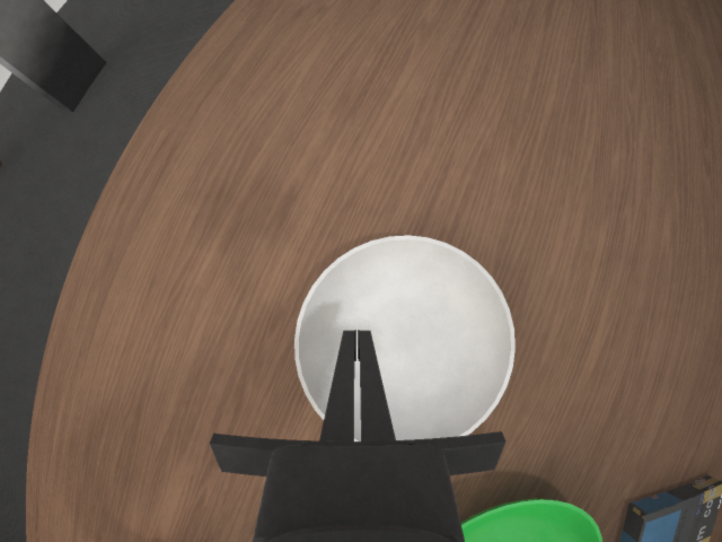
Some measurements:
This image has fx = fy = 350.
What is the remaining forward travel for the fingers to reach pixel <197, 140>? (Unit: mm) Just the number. 194
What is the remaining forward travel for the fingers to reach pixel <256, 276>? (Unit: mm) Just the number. 106
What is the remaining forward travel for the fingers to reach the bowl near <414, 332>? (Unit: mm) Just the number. 62
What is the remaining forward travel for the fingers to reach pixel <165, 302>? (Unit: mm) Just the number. 105
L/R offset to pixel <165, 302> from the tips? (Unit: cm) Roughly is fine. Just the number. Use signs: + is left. +18
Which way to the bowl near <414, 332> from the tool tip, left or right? right
